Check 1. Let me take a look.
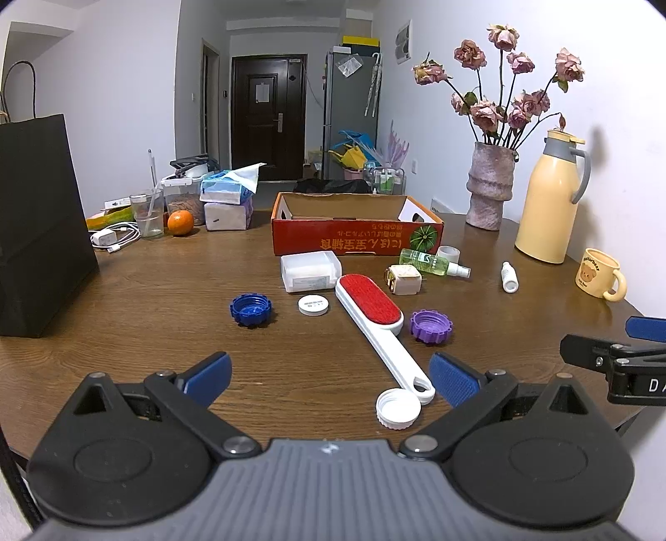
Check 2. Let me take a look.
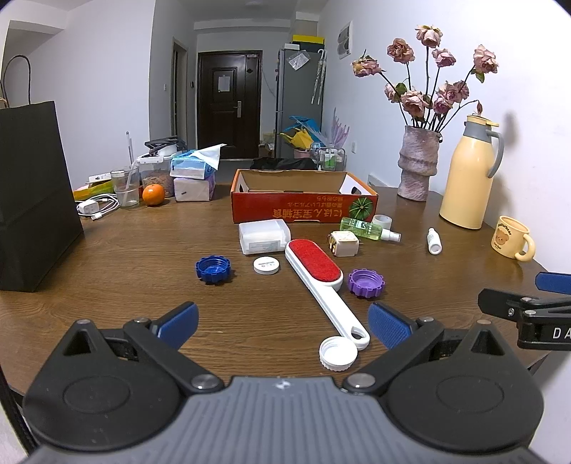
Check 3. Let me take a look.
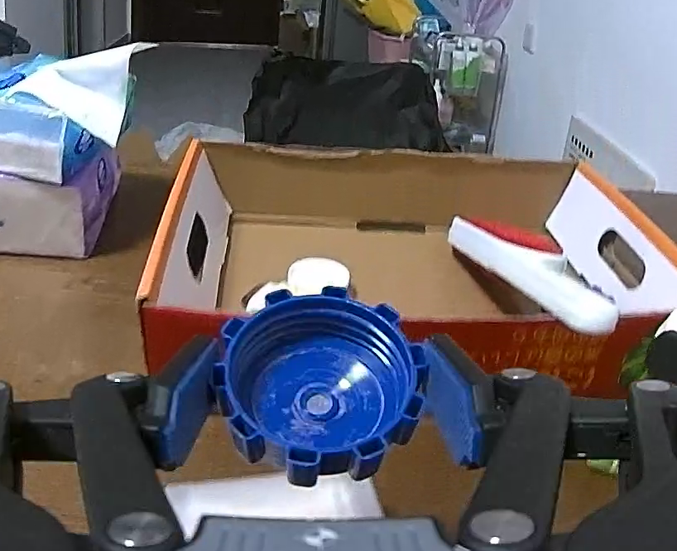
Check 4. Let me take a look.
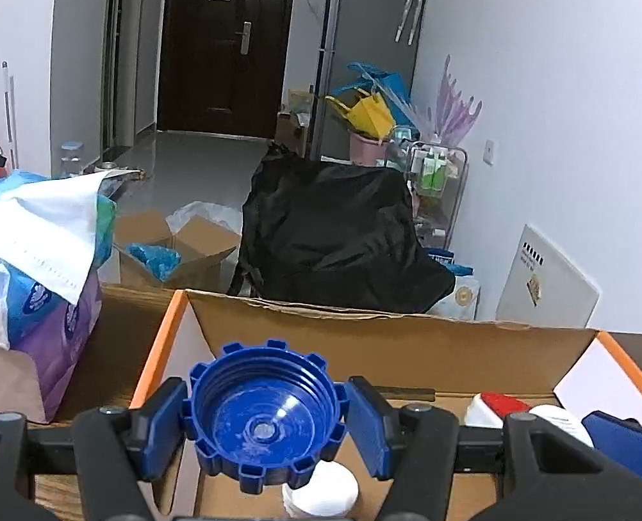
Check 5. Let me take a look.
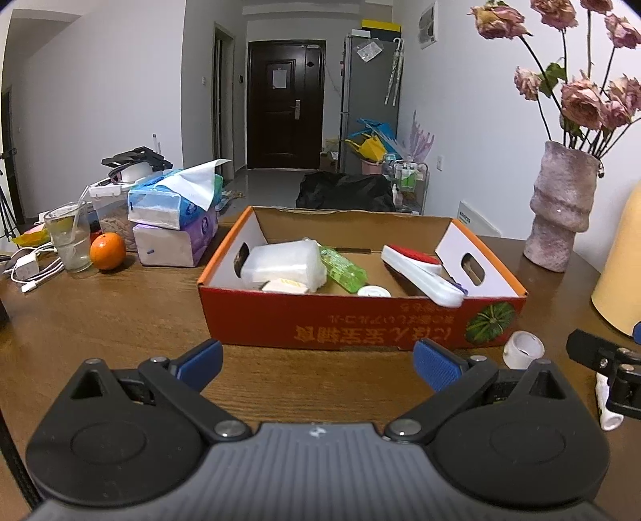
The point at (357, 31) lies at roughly 217 cm from the camera.
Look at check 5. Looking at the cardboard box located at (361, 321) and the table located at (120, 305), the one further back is the table.
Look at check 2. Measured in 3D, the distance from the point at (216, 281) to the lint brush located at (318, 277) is 15 cm.
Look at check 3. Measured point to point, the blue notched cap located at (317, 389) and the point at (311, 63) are 146 cm apart.
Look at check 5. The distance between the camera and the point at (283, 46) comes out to 353 cm.
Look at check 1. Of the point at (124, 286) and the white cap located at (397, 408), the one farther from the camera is the point at (124, 286).
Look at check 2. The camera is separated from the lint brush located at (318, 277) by 36 cm.
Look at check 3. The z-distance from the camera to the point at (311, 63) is 149 cm.
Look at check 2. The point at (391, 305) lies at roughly 35 cm from the camera.
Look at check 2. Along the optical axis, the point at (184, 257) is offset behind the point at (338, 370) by 19 cm.
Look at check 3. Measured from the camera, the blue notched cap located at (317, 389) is 15 cm away.
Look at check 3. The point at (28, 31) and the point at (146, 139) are 113 cm apart.
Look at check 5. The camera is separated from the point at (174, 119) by 215 cm.
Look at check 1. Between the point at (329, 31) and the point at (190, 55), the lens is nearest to the point at (190, 55).
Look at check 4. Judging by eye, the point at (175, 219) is 202 cm from the camera.
